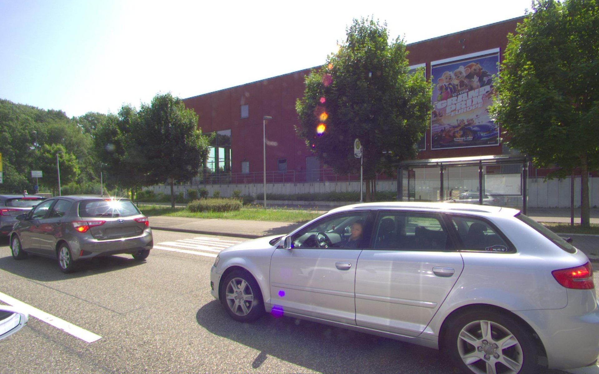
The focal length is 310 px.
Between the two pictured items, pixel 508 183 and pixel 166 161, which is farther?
pixel 166 161

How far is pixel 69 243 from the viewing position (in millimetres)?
5954

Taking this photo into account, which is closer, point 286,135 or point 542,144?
point 542,144

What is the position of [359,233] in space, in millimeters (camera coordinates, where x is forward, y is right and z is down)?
(3290, 643, 481)

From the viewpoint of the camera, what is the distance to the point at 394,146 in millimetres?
12912

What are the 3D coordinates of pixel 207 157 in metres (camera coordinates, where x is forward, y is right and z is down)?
(23.11, -6.91, -2.16)

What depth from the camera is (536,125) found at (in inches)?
380

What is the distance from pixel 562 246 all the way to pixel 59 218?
26.0 feet

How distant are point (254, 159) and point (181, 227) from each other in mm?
19365

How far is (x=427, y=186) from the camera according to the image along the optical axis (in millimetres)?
21838

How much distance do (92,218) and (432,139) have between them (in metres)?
22.6

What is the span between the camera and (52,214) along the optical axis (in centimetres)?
672

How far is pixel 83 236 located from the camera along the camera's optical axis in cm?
588

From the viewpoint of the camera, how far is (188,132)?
2238 cm

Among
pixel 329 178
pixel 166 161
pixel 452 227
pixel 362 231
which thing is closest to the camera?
pixel 452 227

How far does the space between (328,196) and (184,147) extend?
11425 mm

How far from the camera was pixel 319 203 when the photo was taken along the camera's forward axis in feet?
81.7

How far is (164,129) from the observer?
21.4m

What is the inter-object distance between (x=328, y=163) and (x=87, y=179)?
3352 inches

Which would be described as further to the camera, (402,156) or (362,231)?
(402,156)

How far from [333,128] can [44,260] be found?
31.7 ft

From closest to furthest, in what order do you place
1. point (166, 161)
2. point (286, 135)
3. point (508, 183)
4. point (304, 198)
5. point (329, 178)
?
point (508, 183) → point (166, 161) → point (304, 198) → point (329, 178) → point (286, 135)

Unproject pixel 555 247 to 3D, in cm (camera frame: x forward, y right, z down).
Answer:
(232, 195, 44)
